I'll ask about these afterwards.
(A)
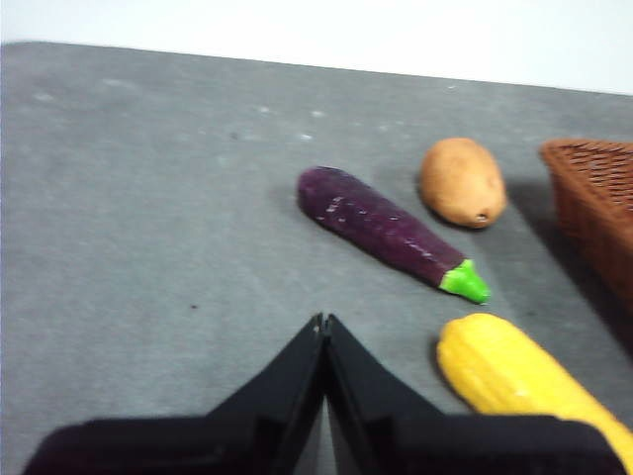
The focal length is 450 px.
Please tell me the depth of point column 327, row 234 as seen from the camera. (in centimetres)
35.2 cm

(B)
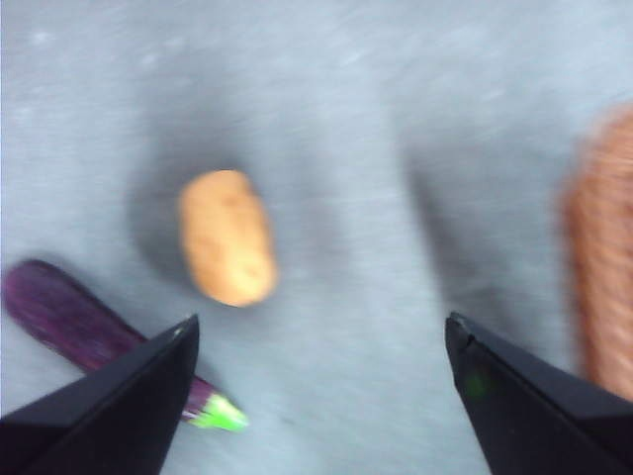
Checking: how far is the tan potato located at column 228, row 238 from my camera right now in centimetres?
29.9 cm

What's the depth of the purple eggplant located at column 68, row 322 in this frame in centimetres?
27.2 cm

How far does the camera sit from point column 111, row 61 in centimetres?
38.5 cm

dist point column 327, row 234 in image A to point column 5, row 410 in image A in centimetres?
22.5 cm

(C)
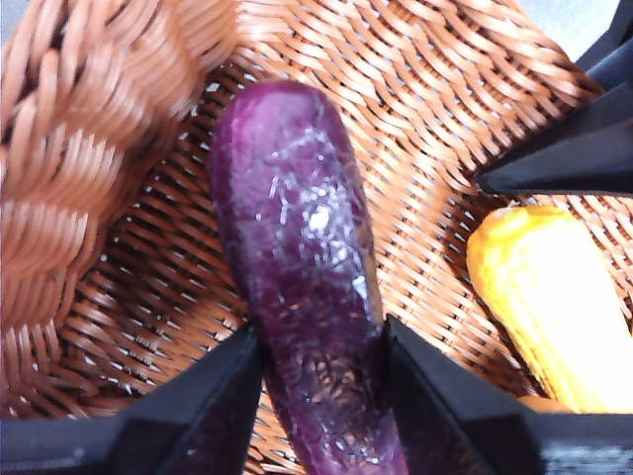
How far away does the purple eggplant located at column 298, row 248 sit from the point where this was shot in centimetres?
9.4 cm

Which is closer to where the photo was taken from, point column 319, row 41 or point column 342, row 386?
point column 342, row 386

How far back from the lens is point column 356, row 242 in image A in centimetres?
33.6 cm

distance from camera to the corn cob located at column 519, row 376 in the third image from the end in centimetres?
21.2 cm

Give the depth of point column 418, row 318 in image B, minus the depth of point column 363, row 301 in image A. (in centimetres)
7.4 cm

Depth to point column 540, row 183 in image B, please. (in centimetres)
45.7 cm

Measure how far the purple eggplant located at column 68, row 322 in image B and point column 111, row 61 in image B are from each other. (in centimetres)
23.2 cm

